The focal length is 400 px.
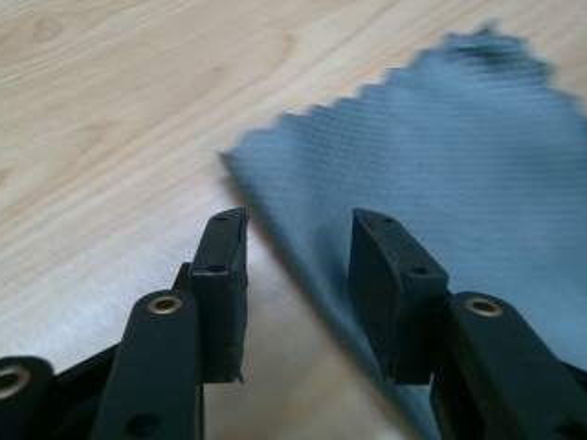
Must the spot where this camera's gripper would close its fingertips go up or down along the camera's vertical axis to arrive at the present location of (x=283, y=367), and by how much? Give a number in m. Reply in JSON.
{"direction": "down", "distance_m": 0.031}

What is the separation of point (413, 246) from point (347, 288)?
2.4cm

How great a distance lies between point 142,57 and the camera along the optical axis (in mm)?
150

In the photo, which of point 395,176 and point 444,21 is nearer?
point 395,176

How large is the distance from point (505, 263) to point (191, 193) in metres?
0.091

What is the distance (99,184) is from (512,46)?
162 mm

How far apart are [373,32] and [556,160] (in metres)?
0.086

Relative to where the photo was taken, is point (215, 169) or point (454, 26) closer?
point (215, 169)

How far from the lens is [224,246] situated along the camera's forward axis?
8.1cm

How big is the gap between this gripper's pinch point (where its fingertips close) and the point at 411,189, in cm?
3.8

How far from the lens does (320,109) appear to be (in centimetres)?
13.4

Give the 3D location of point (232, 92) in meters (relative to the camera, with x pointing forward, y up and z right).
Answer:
(0.146, 0.047, -0.023)

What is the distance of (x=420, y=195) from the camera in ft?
0.385

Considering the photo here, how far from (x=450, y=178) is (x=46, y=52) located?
15.4 centimetres

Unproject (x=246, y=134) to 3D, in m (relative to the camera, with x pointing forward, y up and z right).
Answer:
(0.137, 0.030, -0.016)

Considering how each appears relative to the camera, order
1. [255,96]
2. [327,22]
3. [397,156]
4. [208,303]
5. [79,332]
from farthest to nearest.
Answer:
[327,22]
[255,96]
[397,156]
[79,332]
[208,303]

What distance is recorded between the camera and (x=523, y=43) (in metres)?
0.171

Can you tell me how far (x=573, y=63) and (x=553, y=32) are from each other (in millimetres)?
19

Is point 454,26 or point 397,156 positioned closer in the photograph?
point 397,156

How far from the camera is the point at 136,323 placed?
62mm

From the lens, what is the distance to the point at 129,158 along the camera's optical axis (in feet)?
0.424

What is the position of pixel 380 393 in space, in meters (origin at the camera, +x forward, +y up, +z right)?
(0.105, -0.045, 0.022)

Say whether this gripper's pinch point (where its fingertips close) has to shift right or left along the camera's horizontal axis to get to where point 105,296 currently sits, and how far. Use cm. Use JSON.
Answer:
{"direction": "left", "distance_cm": 5.3}

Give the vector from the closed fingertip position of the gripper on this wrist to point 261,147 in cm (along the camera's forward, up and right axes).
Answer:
(0.1, 2.8, -1.0)

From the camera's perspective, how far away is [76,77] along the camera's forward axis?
0.142m

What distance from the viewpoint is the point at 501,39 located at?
0.167 metres

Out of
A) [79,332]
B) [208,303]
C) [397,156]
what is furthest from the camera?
[397,156]
